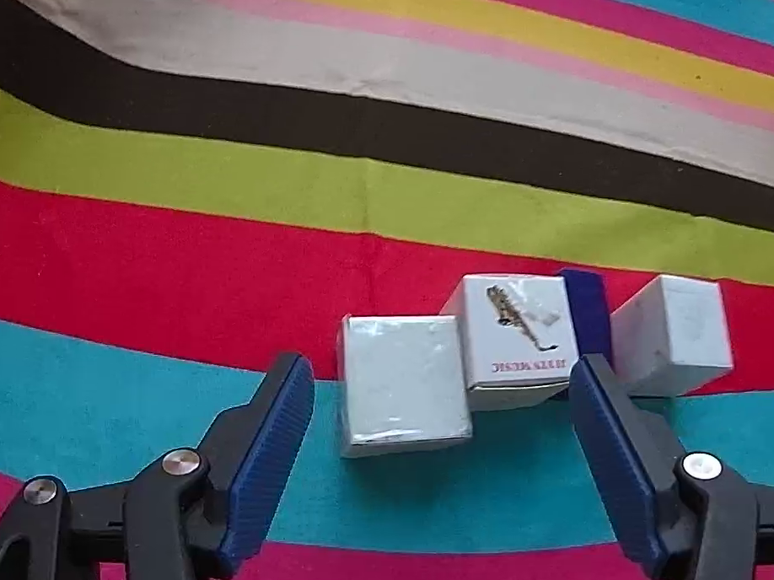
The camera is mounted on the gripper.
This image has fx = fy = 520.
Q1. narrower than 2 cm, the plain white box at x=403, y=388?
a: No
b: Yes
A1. a

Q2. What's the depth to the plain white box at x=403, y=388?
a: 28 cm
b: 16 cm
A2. b

